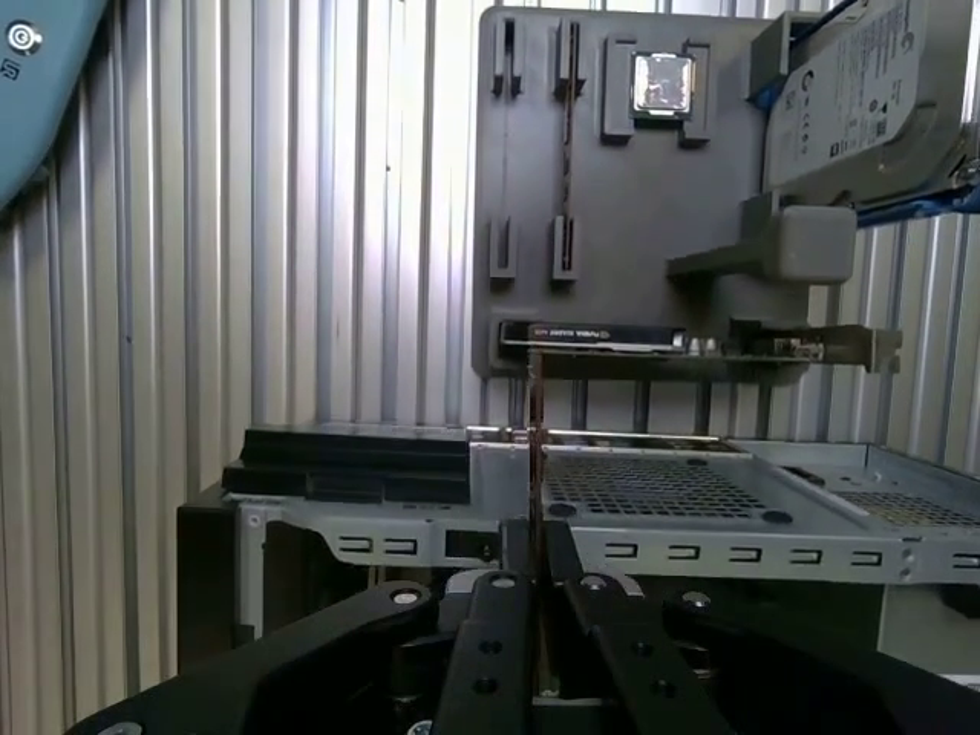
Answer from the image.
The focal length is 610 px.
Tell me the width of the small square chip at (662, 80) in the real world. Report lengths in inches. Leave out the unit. 1.3
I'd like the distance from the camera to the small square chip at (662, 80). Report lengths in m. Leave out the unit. 0.340
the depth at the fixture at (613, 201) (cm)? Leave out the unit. 35.8
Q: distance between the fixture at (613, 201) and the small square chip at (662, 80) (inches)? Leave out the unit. 2.8
